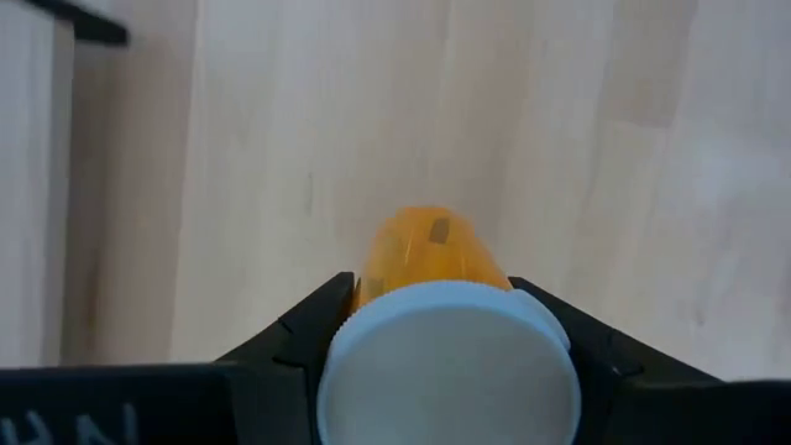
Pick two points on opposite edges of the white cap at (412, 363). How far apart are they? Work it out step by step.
Real size ≈ 3.8 cm
Edges: (326, 363), (571, 363)
Size in pixels = 571 - 326 = 245 px
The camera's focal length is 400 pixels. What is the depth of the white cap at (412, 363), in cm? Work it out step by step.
Depth = focal length × real size / size in pixels = 400 × 3.8 / 245 = 6.2 cm
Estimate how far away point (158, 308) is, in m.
0.244
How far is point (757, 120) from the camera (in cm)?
23.9
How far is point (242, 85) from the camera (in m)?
0.230
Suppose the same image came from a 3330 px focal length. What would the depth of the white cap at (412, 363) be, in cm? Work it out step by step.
Depth = focal length × real size / size in pixels = 3330 × 3.8 / 245 = 51.6 cm
